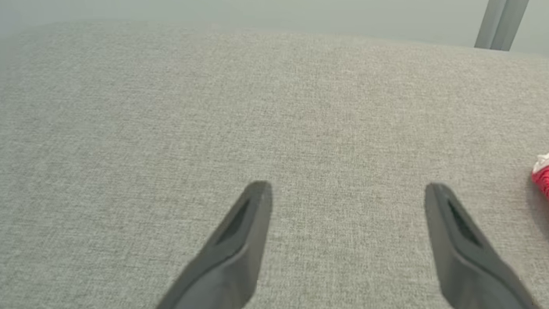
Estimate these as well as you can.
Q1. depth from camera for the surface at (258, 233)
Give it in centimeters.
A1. around 9.4 centimeters

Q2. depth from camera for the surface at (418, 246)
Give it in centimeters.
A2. around 18.1 centimeters

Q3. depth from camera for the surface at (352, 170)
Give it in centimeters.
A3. around 22.4 centimeters

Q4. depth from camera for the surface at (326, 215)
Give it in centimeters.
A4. around 19.9 centimeters

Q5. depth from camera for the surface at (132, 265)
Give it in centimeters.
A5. around 18.4 centimeters

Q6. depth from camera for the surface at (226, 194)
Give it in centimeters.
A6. around 21.3 centimeters

